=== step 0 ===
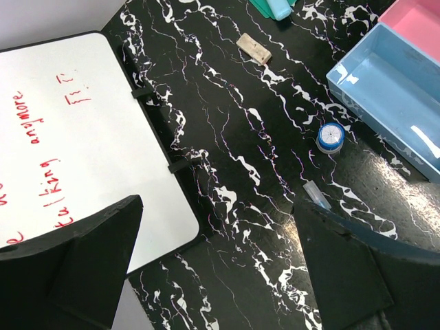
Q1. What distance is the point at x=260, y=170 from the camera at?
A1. Approximately 15.4 inches

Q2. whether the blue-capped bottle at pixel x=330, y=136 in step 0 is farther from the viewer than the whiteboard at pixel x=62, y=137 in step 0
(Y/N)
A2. N

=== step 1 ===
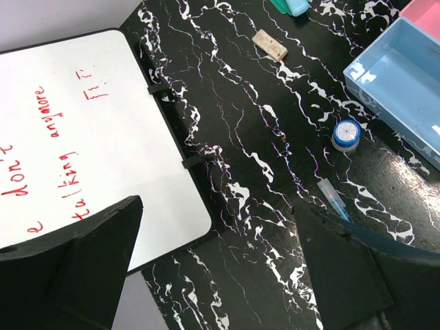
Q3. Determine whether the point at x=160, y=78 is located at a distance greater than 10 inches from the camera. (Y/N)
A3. Y

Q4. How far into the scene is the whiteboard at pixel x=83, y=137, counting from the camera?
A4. Approximately 16.0 inches

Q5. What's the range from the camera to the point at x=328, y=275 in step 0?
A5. Approximately 4.1 inches

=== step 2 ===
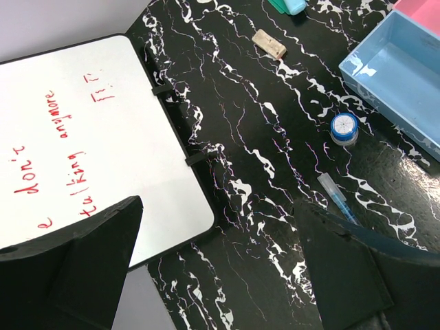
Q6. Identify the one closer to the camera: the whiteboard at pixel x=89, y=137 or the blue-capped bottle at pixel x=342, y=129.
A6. The blue-capped bottle

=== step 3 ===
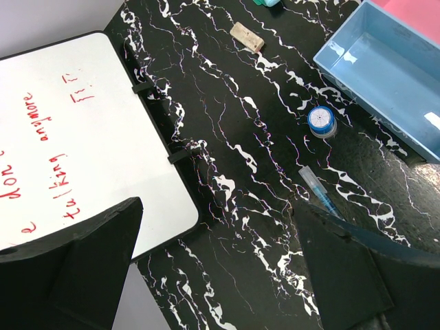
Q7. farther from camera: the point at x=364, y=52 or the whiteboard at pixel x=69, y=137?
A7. The whiteboard at pixel x=69, y=137

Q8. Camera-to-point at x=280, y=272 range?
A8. Approximately 14.8 inches

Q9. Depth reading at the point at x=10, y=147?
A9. Approximately 16.0 inches

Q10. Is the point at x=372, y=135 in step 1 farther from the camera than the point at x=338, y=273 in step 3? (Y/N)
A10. Y

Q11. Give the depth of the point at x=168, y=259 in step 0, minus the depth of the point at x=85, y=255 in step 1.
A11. 13.8 inches

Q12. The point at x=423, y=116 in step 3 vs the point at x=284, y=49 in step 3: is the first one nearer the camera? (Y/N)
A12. Y

